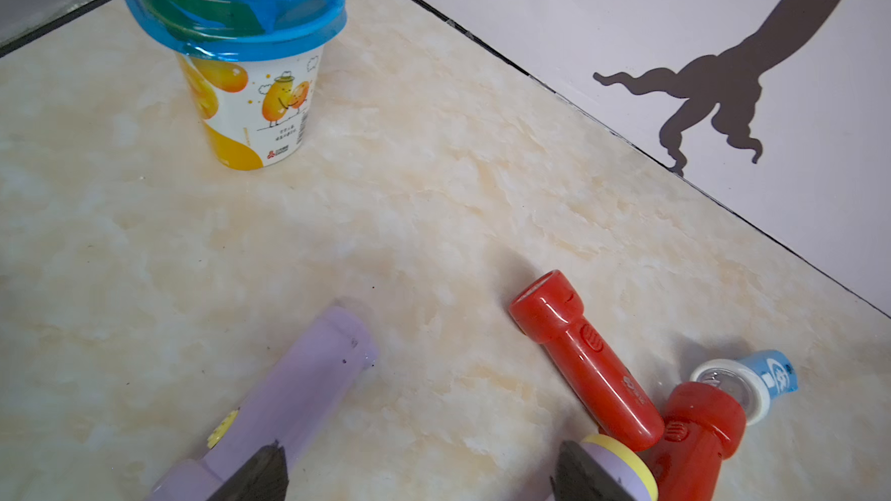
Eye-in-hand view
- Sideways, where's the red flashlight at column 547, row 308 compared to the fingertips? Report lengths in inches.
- Right 3.5 in
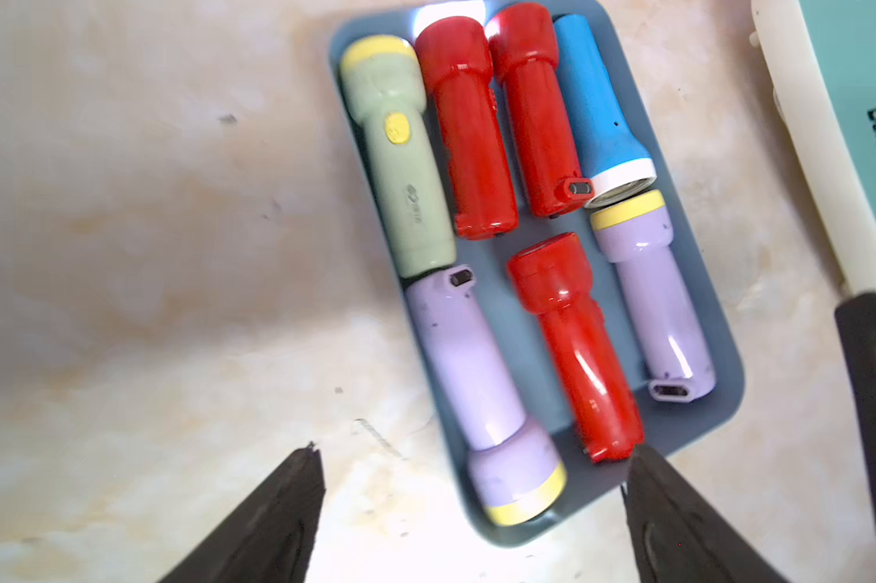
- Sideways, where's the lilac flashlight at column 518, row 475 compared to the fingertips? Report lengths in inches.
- Right 1.0 in
